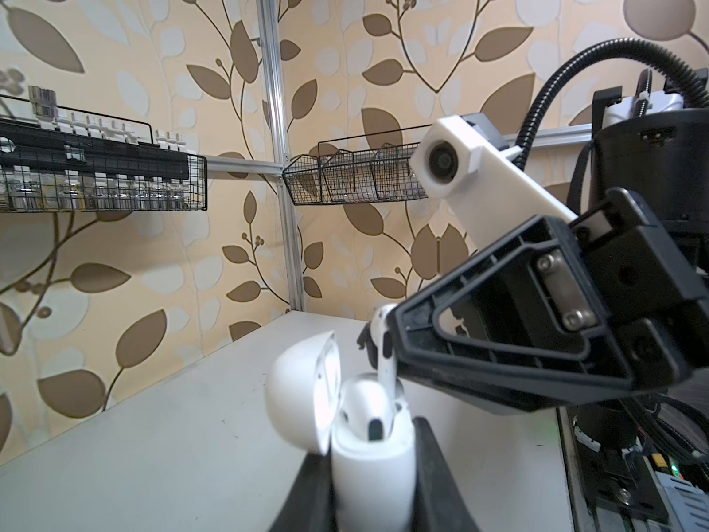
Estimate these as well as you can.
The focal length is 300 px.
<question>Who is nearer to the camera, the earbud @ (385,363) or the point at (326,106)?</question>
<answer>The closer one is the earbud @ (385,363).</answer>
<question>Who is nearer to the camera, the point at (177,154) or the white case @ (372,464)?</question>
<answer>The closer one is the white case @ (372,464).</answer>
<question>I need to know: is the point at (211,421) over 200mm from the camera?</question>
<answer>yes</answer>
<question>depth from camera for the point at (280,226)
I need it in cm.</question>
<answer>93.2cm from the camera.</answer>
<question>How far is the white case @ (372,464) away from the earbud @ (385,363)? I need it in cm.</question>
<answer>Approximately 2.9cm.</answer>
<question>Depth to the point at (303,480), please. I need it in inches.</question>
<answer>Estimated at 2.6in.</answer>
